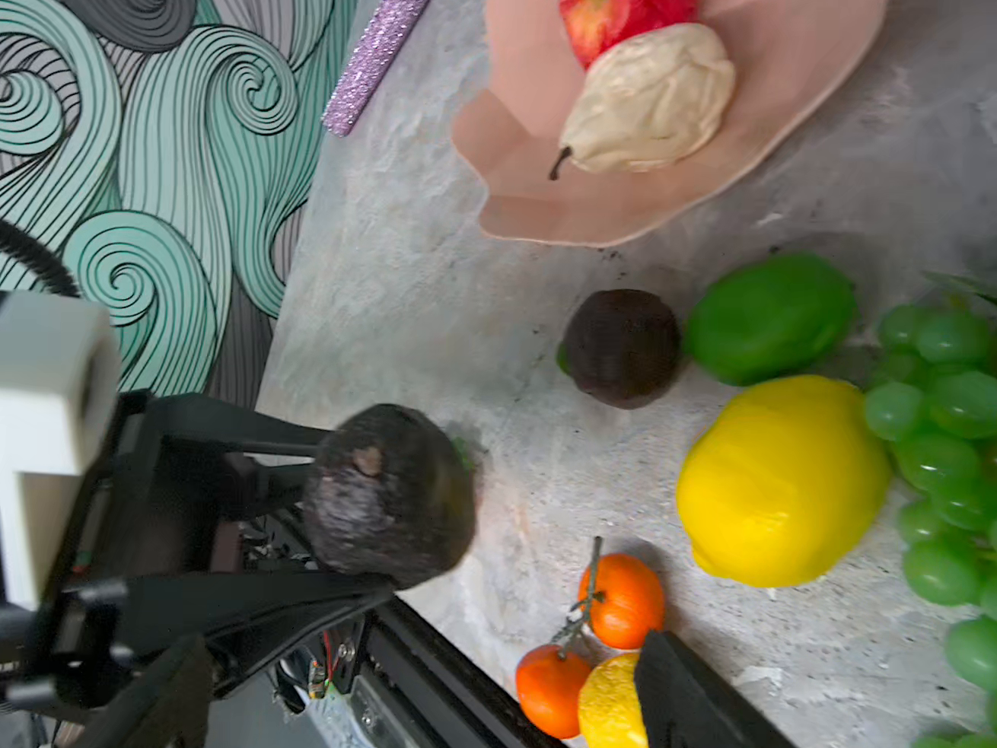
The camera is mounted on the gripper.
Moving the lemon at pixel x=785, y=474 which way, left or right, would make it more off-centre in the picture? Right
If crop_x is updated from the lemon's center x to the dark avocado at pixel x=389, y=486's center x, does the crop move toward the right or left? Left
